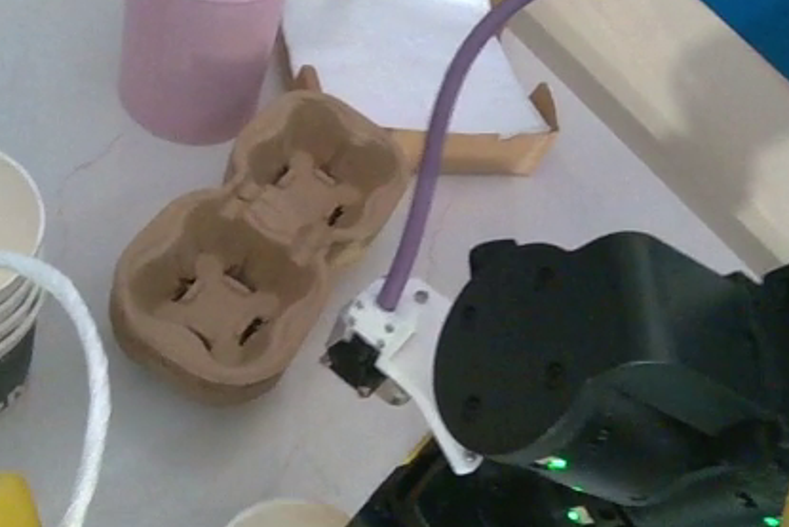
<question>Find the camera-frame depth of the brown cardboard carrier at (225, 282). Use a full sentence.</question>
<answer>The camera sees the brown cardboard carrier at (225, 282) at a depth of 44.9 centimeters.</answer>
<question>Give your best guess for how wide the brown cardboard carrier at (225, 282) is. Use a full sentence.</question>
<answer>The width across the brown cardboard carrier at (225, 282) works out to 9.9 centimeters.</answer>
